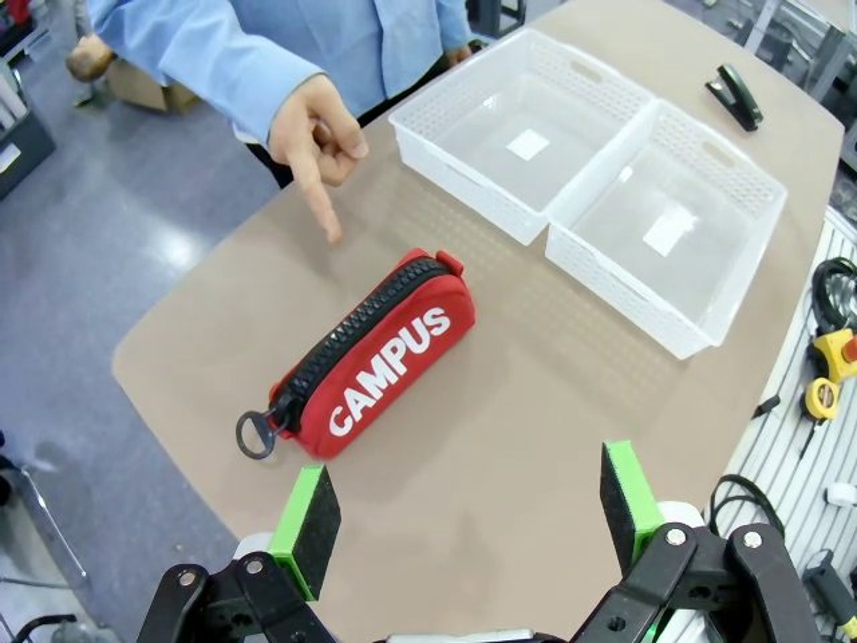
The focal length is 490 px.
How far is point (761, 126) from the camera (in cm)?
64.6
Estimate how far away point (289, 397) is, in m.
0.373
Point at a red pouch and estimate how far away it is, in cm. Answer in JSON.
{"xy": [418, 314], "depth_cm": 42.3}
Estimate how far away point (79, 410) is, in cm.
138.0
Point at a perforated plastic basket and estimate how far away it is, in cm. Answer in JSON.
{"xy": [506, 130], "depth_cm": 60.7}
